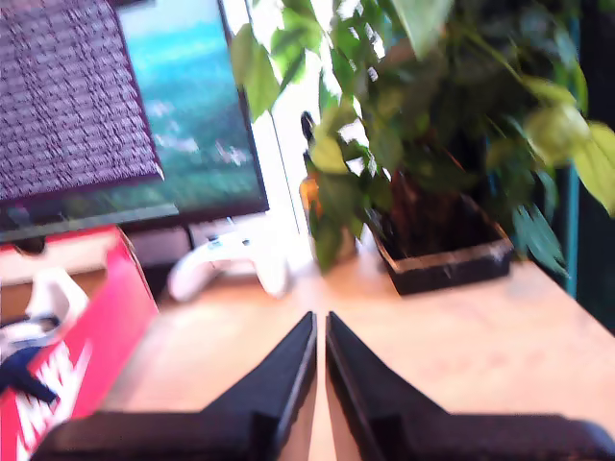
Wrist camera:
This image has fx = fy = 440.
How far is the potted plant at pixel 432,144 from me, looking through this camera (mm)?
418 millimeters
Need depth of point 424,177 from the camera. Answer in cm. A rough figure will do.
43 centimeters
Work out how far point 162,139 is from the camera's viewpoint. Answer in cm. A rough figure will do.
44 centimeters
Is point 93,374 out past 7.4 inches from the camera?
yep
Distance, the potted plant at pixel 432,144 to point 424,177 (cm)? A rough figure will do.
3 centimeters
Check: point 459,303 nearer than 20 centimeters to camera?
nope
